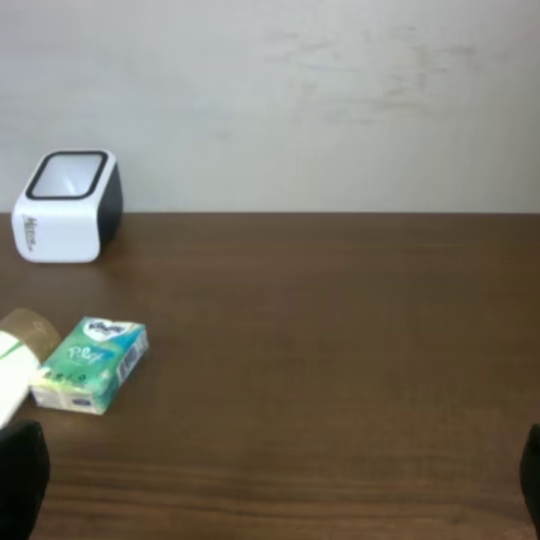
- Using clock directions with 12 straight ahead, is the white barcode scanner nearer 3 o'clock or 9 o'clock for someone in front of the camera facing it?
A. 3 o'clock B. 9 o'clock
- A
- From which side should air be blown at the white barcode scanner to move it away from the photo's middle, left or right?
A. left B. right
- B
